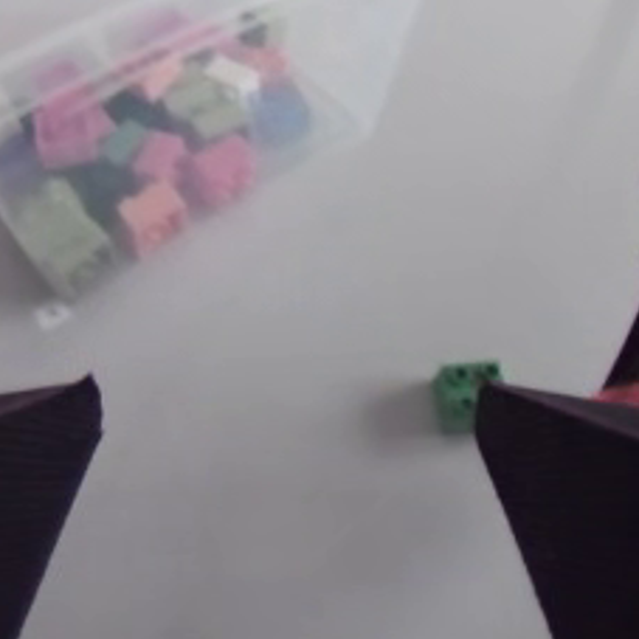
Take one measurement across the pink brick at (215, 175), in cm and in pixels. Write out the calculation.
True size ≈ 3.9 cm
Endpoints: (189, 189), (252, 157)
Size in pixels = sqrt((252 - 189)^2 + (189 - 157)^2) = 71 px
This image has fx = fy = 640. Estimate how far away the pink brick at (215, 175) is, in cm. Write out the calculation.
Depth = focal length * true size / size in pixels = 640 * 3.9 / 71 = 35.2 cm
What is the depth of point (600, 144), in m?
0.424
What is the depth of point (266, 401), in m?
0.308
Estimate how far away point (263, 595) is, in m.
0.253
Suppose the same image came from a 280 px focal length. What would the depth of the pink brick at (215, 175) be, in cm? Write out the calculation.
Depth = focal length * true size / size in pixels = 280 * 3.9 / 71 = 15.4 cm
